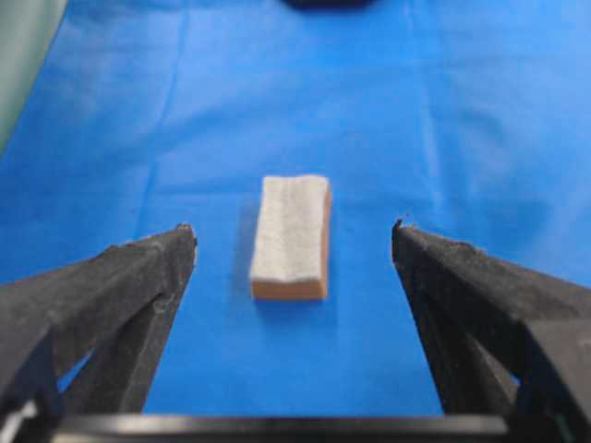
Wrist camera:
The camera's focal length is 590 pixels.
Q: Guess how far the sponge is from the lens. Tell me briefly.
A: Approximately 455 millimeters.
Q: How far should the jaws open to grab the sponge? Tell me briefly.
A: I'd put it at 57 millimeters.
